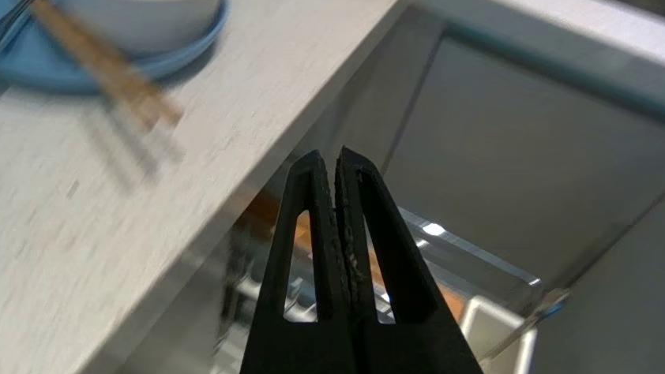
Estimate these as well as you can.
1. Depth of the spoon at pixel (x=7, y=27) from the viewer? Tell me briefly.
The range from the camera to the spoon at pixel (x=7, y=27) is 31.6cm.
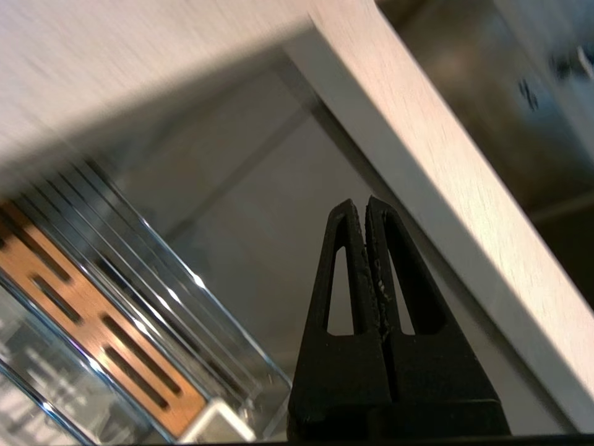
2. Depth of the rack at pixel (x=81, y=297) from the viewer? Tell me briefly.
The range from the camera to the rack at pixel (x=81, y=297) is 43.9cm.
